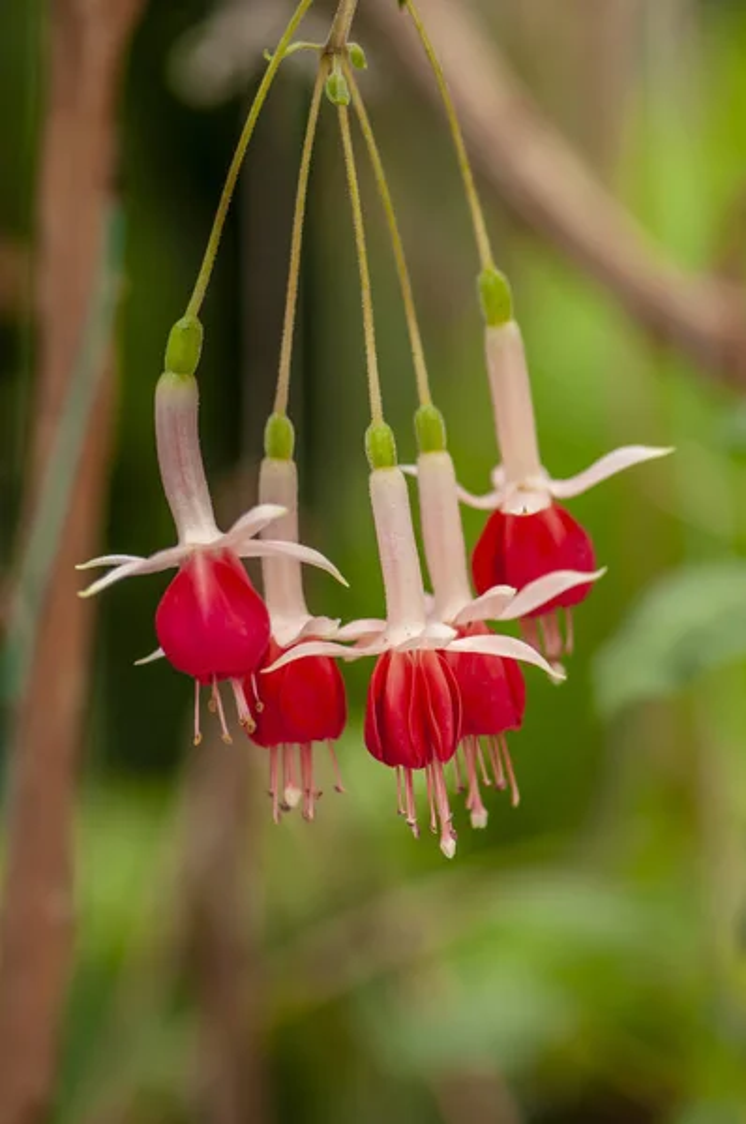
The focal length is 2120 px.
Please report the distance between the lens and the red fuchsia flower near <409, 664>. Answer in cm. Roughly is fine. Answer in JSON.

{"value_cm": 24}

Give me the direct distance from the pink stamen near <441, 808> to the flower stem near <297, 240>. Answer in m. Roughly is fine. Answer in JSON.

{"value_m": 0.07}

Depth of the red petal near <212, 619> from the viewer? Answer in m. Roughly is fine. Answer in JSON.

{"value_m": 0.23}

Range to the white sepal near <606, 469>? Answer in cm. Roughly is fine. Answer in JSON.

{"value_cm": 25}

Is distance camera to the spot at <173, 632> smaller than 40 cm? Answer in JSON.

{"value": true}

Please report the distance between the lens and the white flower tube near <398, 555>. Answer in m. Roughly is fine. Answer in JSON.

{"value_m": 0.25}

